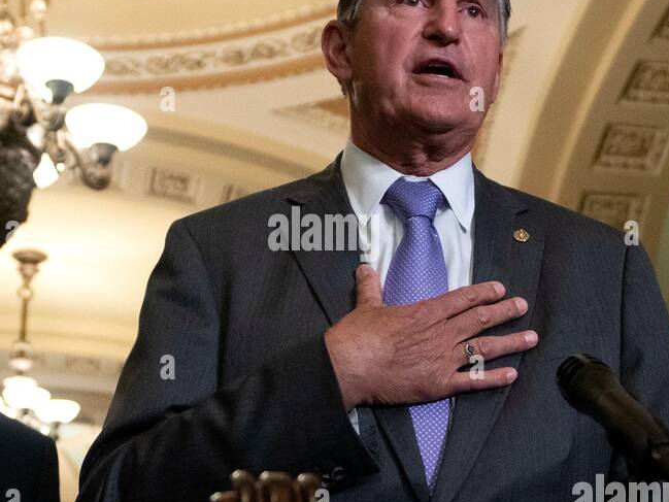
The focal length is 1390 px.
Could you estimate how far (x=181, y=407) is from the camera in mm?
1556

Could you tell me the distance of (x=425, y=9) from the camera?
1.76 metres

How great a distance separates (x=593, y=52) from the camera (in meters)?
6.32

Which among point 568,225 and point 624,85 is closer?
point 568,225

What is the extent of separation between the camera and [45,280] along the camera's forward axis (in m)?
10.1

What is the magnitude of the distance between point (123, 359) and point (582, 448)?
975cm

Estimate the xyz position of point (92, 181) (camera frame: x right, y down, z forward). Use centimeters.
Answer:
(-101, -29, 580)

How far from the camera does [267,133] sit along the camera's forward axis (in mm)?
7764

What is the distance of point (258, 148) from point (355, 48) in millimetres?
5985

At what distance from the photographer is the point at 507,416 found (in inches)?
59.5

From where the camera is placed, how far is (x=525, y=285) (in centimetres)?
164

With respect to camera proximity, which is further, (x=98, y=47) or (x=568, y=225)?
(x=98, y=47)

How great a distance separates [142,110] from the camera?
777 centimetres

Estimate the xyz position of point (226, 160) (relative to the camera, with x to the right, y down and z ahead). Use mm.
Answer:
(-616, -515, 7915)

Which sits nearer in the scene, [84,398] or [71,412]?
[71,412]

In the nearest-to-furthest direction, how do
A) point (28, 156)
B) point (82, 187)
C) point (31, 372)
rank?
point (28, 156), point (82, 187), point (31, 372)

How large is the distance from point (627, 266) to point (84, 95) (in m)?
6.22

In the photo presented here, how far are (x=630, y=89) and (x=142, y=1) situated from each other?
2880 millimetres

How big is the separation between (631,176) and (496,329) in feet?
16.9

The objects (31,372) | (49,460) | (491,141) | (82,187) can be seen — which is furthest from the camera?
(31,372)

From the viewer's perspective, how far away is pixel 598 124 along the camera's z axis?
645 centimetres

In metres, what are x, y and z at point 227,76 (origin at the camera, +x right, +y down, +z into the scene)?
(-0.59, -0.96, 7.71)

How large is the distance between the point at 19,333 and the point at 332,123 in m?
4.20
